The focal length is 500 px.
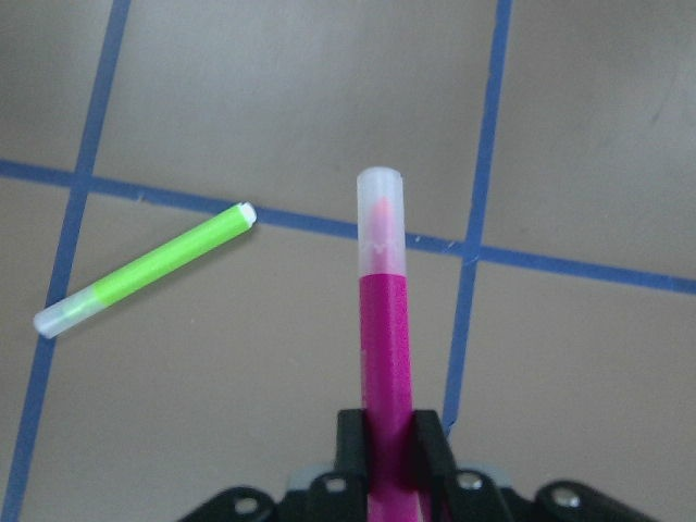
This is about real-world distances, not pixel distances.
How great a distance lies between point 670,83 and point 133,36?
35.4 centimetres

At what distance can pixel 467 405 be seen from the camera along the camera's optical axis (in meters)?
0.306

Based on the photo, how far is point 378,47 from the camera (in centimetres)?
32.4

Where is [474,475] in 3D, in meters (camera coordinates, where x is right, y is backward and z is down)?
(0.028, -0.115, 0.050)

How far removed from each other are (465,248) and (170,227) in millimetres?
181

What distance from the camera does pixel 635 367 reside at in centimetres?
31.9

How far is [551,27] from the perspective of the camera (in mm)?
337

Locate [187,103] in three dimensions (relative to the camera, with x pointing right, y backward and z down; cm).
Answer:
(-10.2, -30.8, -9.4)

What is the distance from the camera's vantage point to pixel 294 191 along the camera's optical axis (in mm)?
309

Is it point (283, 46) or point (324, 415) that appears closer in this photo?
point (324, 415)

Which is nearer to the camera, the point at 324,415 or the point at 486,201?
the point at 324,415

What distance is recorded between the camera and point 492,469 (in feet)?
0.908

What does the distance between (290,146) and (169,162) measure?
74 millimetres

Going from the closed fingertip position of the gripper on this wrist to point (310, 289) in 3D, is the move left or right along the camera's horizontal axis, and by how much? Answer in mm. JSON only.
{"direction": "left", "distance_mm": 37}

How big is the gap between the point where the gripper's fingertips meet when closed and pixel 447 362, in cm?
15.5

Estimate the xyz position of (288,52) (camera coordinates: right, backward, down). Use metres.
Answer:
(-0.041, -0.317, -0.129)

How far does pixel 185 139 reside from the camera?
0.305m

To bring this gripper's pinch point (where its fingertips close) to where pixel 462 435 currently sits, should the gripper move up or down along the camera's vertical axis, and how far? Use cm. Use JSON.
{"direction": "down", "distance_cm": 4.8}

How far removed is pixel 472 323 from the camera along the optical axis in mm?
311

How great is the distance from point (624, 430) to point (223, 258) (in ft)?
0.887

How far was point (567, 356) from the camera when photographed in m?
0.315

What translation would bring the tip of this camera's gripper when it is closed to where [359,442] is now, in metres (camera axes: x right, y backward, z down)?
(-0.009, 0.023, -0.010)

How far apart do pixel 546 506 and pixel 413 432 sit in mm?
49

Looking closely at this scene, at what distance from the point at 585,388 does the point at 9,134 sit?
38.2cm
